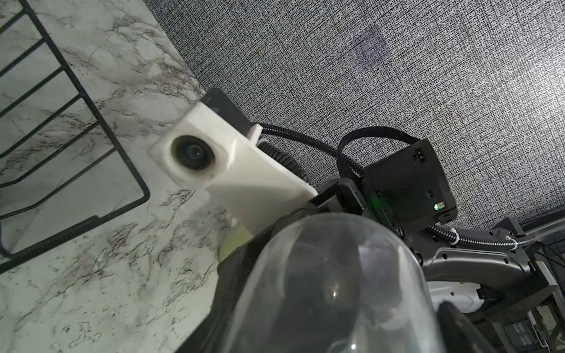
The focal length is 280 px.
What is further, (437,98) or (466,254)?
(437,98)

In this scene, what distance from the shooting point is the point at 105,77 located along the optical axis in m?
0.448

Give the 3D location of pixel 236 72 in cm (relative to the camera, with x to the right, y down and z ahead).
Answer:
(-10.2, -22.7, 66.2)

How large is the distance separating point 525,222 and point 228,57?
77.3 centimetres

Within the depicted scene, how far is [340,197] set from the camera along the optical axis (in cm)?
15.2

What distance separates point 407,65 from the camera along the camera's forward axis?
531 millimetres

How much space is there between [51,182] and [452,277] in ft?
1.455

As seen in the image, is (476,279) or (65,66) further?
(476,279)

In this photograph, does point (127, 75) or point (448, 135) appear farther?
point (448, 135)

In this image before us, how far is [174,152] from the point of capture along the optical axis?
0.154 m

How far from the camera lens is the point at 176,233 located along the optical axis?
42.5 centimetres

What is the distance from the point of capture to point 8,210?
1.001 feet

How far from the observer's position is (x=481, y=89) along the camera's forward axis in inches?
19.65

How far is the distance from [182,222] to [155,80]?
24.9 cm

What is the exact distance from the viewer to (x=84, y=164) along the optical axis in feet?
1.227

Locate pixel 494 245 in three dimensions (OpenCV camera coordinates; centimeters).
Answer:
(25.3, 7.7, 29.8)

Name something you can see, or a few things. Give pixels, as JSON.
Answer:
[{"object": "glass", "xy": [333, 293]}]
